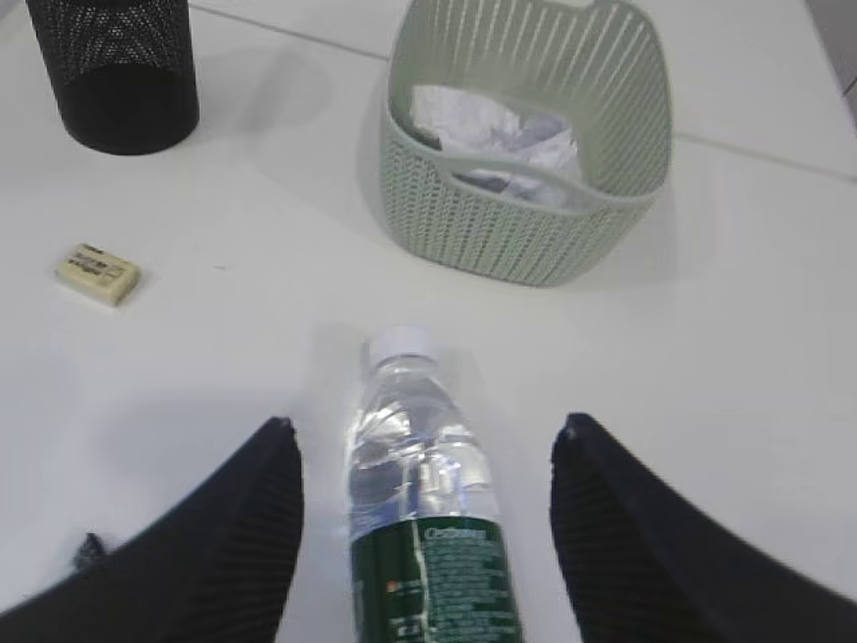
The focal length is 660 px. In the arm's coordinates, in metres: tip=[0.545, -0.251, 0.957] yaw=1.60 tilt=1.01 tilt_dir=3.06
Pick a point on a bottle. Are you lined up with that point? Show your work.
Bottle: pixel (430, 568)
Where the gripper would land if it went straight down: (351, 580)
Offset right in the image ~ 0.025 m
Offset up in the image ~ 0.000 m
Image right, in the arm's axes = (cos(yaw), sin(yaw)) = (cos(1.60), sin(1.60)) = (-0.029, 1.000)
Image up, in the arm's axes = (-sin(yaw), cos(yaw)) = (-1.000, -0.029)
Move = offset right * image right + offset up * image up = 0.025 * (-0.029, 1.000) + 0.000 * (-1.000, -0.029) = (-0.001, 0.025) m
New position = tip + move = (0.545, -0.251) + (-0.001, 0.025) = (0.544, -0.226) m
Distance to move = sqrt((-0.001)**2 + 0.025**2) = 0.025 m
Lined up (within 0.02 m)? 0.025 >= 0.02, so no
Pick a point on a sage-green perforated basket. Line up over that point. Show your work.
Sage-green perforated basket: pixel (587, 66)
Where the gripper would land if it went straight down: (351, 580)
Offset right in the image ~ 0.152 m
Offset up in the image ~ 0.340 m
Image right, in the arm's axes = (cos(yaw), sin(yaw)) = (cos(1.60), sin(1.60)) = (-0.029, 1.000)
Image up, in the arm's axes = (-sin(yaw), cos(yaw)) = (-1.000, -0.029)
Move = offset right * image right + offset up * image up = 0.152 * (-0.029, 1.000) + 0.340 * (-1.000, -0.029) = (-0.344, 0.142) m
New position = tip + move = (0.545, -0.251) + (-0.344, 0.142) = (0.201, -0.109) m
Distance to move = sqrt((-0.344)**2 + 0.142**2) = 0.372 m
Already lined up (within 0.02 m)? 0.372 >= 0.02, so no
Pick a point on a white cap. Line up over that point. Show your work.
White cap: pixel (399, 340)
Where the gripper would land if it went straight down: (351, 580)
Offset right in the image ~ 0.018 m
Offset up in the image ~ 0.102 m
Image right, in the arm's axes = (cos(yaw), sin(yaw)) = (cos(1.60), sin(1.60)) = (-0.029, 1.000)
Image up, in the arm's axes = (-sin(yaw), cos(yaw)) = (-1.000, -0.029)
Move = offset right * image right + offset up * image up = 0.018 * (-0.029, 1.000) + 0.102 * (-1.000, -0.029) = (-0.103, 0.015) m
New position = tip + move = (0.545, -0.251) + (-0.103, 0.015) = (0.442, -0.236) m
Distance to move = sqrt((-0.103)**2 + 0.015**2) = 0.104 m
Already lined up (within 0.02 m)? 0.104 >= 0.02, so no
